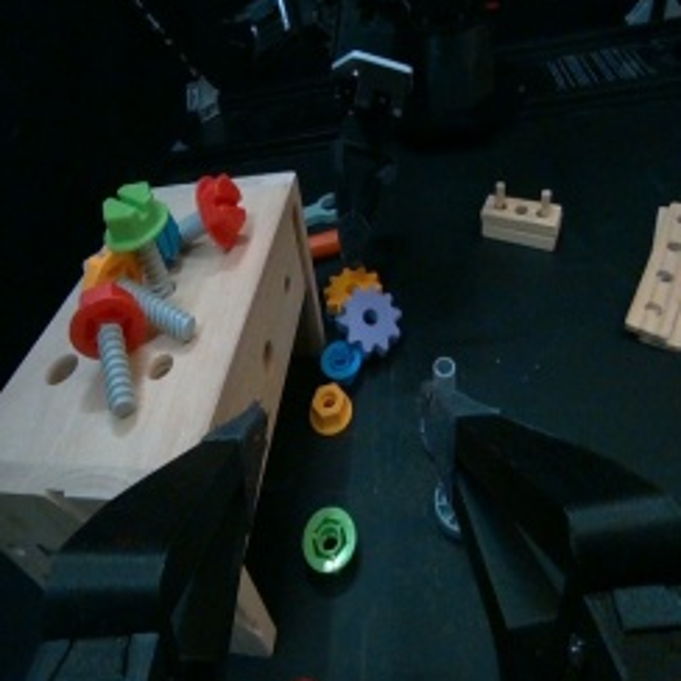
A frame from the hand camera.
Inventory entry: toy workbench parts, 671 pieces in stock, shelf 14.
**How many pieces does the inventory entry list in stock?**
671 pieces.

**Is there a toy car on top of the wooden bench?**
No.

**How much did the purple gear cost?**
Can't tell from the photo.

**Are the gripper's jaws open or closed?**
Open.

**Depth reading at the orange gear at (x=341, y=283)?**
16 in

